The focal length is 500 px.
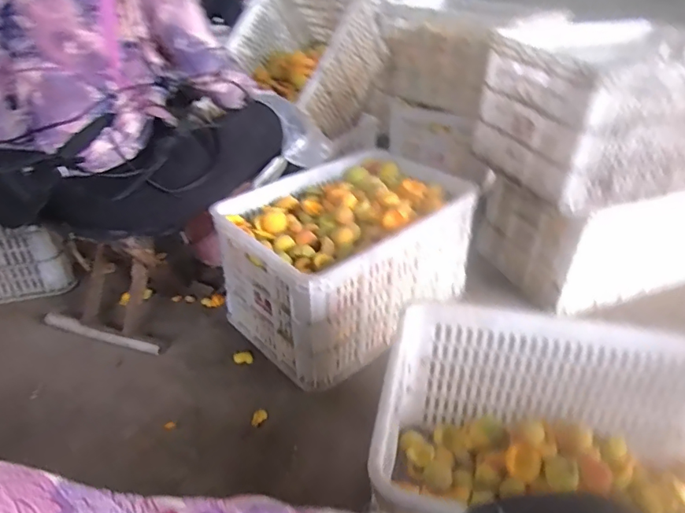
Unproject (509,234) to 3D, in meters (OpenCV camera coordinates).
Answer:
(0.365, -0.049, 1.096)

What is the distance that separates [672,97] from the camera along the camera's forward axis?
0.888m

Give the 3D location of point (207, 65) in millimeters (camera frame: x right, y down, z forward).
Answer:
(-301, -426, 1114)

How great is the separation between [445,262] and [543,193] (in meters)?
0.239

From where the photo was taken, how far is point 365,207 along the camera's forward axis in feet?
3.379

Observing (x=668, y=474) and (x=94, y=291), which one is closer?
(x=668, y=474)

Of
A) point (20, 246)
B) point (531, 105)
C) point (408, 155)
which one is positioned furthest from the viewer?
point (408, 155)

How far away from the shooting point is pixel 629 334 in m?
0.755

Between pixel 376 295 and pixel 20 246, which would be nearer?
pixel 376 295

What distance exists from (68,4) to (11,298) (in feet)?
2.228

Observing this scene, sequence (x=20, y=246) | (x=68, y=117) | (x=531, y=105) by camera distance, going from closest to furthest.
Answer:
1. (x=68, y=117)
2. (x=531, y=105)
3. (x=20, y=246)

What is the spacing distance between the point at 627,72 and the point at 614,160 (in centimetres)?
15.4

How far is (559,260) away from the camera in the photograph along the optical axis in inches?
41.69

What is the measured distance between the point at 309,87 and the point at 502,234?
0.594 meters

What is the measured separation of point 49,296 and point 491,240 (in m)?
1.038

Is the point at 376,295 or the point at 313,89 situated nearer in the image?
the point at 376,295

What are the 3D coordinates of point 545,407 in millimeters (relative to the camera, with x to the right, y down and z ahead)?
(319, 238, 786)

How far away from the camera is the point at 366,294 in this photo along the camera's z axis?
0.926 meters

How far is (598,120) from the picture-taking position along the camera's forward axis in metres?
0.862

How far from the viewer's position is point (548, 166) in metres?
0.976

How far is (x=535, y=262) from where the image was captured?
106.4 cm

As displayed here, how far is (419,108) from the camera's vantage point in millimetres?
1606

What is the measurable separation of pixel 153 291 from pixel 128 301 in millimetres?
67
